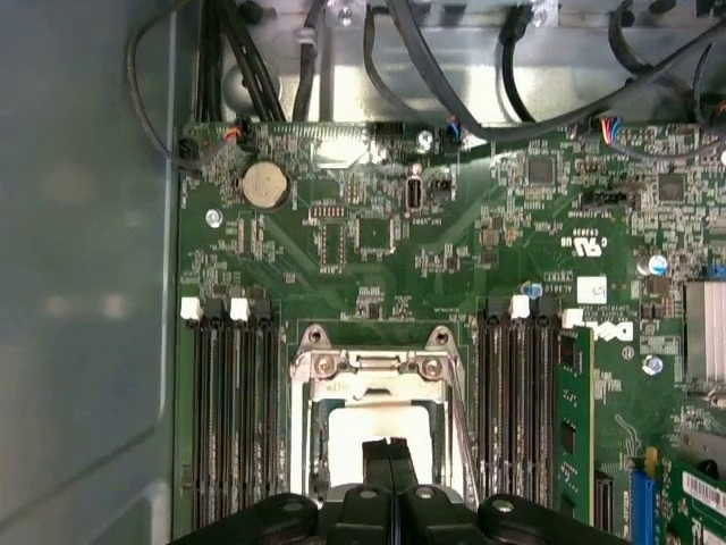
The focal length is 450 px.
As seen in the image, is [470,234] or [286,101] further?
[286,101]

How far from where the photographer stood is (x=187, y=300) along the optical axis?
18.3 centimetres

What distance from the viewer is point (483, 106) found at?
0.215 metres

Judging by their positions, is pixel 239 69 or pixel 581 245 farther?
pixel 239 69

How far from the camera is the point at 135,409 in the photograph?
0.566 ft

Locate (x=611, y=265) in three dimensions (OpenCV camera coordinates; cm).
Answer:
(11.1, -0.5, 19.8)

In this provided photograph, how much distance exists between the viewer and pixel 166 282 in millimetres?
195

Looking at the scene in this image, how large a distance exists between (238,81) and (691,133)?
0.211 meters

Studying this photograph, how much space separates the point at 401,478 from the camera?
0.410ft

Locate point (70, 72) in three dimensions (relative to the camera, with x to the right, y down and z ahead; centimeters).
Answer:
(-8.7, -6.1, 13.3)

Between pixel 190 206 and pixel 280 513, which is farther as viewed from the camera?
pixel 190 206

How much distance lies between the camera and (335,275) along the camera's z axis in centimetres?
20.0

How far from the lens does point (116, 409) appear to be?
6.27 inches

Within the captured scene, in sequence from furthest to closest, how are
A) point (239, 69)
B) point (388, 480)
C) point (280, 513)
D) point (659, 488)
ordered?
1. point (239, 69)
2. point (659, 488)
3. point (388, 480)
4. point (280, 513)

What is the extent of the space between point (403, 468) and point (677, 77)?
202 mm

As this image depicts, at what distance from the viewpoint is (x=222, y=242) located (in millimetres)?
202

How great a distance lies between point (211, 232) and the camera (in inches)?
7.95

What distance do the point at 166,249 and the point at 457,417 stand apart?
0.480ft

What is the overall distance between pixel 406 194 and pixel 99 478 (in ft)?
0.504

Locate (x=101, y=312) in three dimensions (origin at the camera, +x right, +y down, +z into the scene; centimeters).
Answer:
(-8.7, 1.2, 15.1)

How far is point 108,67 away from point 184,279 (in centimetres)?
8.8

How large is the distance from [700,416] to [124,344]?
0.240 m

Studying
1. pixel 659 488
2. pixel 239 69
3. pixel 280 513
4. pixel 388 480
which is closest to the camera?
pixel 280 513
